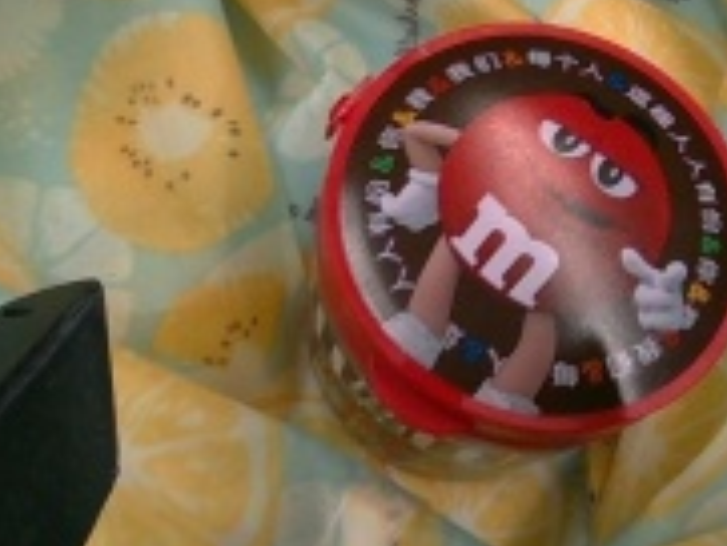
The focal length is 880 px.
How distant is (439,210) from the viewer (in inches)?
4.84

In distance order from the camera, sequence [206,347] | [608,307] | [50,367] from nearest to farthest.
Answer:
[50,367] → [608,307] → [206,347]

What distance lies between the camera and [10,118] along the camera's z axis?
17.4cm

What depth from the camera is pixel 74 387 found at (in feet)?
0.279

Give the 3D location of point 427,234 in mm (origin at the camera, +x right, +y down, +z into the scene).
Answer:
(9, -5, 122)

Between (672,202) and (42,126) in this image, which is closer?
(672,202)

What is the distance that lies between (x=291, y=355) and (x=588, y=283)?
0.073m

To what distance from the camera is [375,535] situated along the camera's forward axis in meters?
0.130

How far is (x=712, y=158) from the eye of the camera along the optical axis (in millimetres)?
132

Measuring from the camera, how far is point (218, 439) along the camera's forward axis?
0.135m

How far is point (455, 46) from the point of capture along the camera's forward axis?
13.4 cm

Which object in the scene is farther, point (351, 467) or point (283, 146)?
point (283, 146)

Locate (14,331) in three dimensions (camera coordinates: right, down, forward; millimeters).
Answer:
(-33, 6, 83)

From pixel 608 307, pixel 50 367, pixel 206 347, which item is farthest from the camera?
pixel 206 347

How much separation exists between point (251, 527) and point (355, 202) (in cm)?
5.2

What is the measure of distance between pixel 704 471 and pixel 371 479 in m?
0.064

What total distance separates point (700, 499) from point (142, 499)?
98 millimetres

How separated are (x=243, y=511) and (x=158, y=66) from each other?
0.088 meters

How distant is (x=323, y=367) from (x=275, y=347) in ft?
0.092

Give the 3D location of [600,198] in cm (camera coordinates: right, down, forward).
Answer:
(3.4, -1.1, 12.5)

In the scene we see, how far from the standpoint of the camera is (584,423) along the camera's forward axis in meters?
0.118

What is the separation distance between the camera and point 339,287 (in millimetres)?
121

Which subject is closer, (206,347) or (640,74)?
(640,74)
